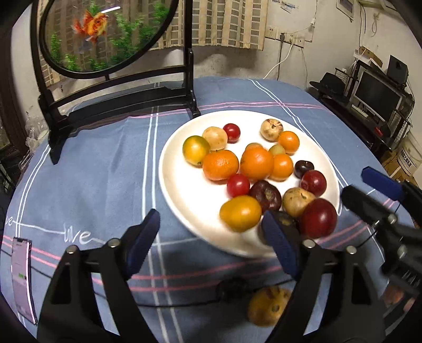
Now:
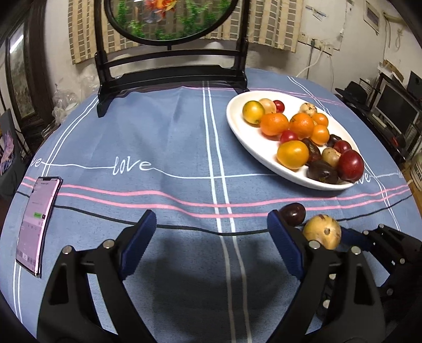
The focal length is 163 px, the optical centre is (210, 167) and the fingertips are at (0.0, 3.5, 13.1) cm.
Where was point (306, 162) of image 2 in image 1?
[258, 219]
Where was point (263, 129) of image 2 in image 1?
[205, 173]
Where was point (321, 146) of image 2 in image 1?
[285, 181]
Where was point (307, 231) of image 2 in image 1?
[251, 310]
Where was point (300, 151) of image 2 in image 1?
[249, 212]
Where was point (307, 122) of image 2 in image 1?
[262, 158]
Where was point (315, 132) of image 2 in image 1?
[276, 166]
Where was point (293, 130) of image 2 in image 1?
[244, 173]
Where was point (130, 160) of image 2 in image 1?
[72, 231]
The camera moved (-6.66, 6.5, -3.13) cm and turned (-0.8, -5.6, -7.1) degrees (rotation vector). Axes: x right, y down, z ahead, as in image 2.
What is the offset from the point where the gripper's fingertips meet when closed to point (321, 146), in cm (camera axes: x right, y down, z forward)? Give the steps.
In image 1: (285, 181)
Lens distortion: too large to triangulate
Depth ≈ 24.1 cm
Right of the camera ≈ 20.0 cm
Down from the camera ≈ -3.8 cm
Offset = (right, down, depth) - fingertips = (20.0, -3.8, 24.1) - (0.0, 3.5, 13.1) = (20.0, -7.3, 11.0) cm
Between the fingers? no
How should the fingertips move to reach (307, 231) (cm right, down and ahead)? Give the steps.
In image 1: (251, 310)
Lens distortion: too large to triangulate
Depth ≈ 13.1 cm
Right of the camera ≈ 9.6 cm
Down from the camera ≈ 6.4 cm
Offset = (right, down, depth) - fingertips = (9.6, 6.4, 13.1) - (0.0, 3.5, 13.1) = (9.6, 2.9, 0.0) cm
Between the fingers? no
